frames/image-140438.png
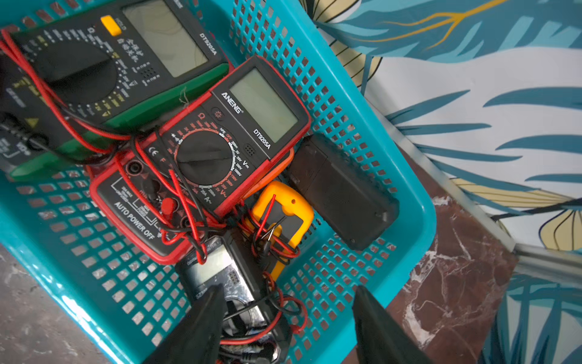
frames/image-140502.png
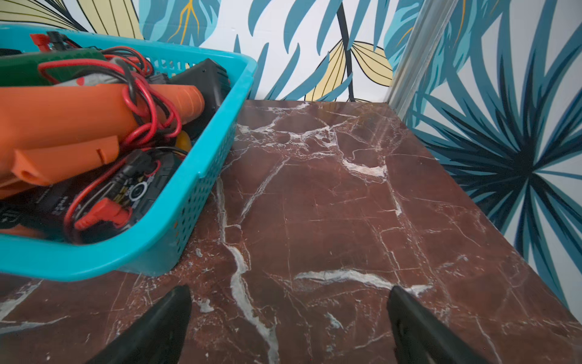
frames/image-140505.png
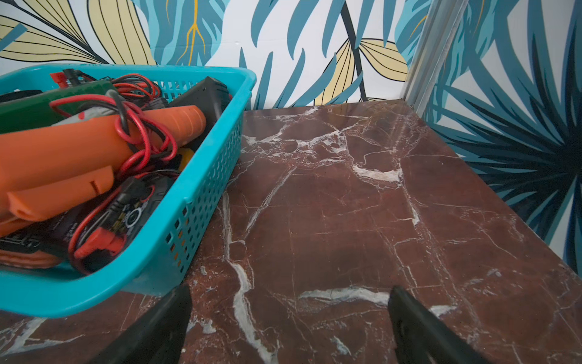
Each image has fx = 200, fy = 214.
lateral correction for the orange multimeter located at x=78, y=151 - left by 12 cm
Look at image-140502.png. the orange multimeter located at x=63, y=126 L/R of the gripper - left
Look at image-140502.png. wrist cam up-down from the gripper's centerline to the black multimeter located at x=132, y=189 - up by 2 cm
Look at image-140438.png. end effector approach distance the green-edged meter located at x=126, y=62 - 11 cm
